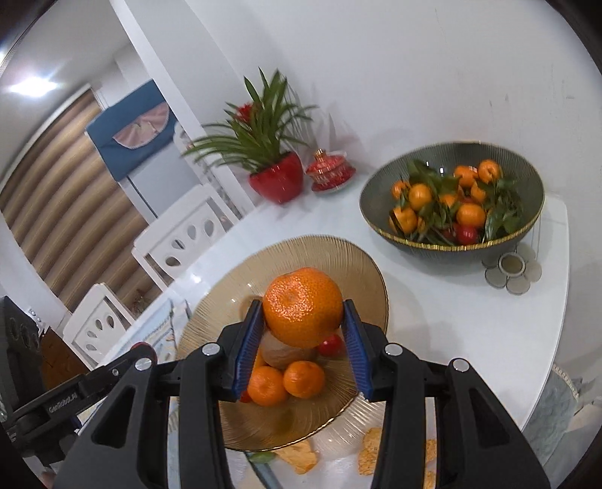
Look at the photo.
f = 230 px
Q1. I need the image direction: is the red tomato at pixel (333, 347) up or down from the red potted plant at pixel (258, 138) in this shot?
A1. Down.

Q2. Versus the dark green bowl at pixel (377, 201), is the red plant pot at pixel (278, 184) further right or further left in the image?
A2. Left.

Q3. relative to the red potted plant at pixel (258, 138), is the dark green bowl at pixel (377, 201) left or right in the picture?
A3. Right.

